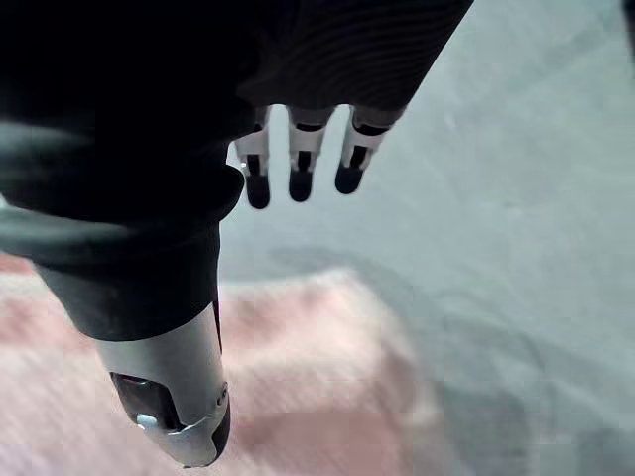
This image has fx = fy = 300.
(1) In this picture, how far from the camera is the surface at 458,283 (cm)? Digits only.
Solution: 27.7
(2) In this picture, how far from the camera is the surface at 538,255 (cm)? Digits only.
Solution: 32.8
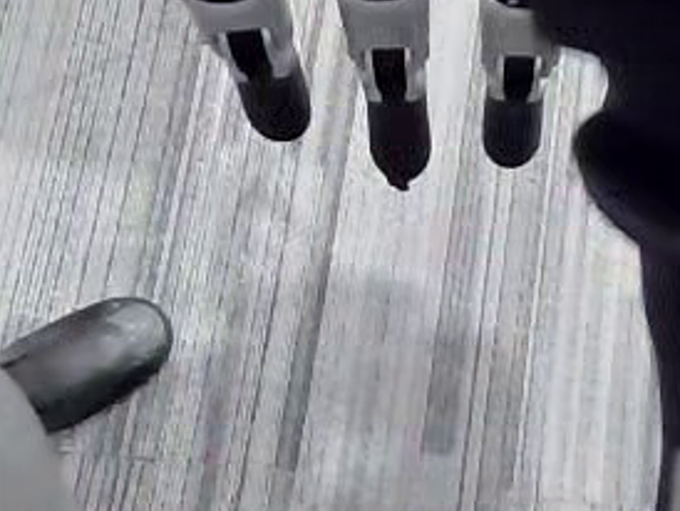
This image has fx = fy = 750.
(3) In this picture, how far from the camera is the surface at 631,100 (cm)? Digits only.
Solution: 6.7
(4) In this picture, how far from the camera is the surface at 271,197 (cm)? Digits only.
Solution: 62.4
